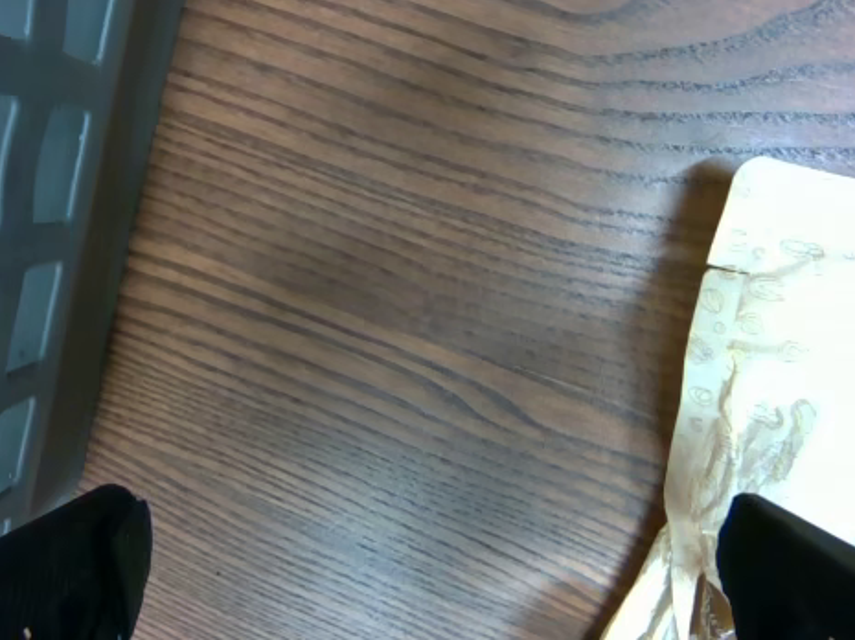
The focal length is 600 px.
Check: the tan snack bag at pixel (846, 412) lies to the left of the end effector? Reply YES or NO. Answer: NO.
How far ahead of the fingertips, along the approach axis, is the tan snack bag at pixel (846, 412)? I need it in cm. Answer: The tan snack bag at pixel (846, 412): 3.0 centimeters.
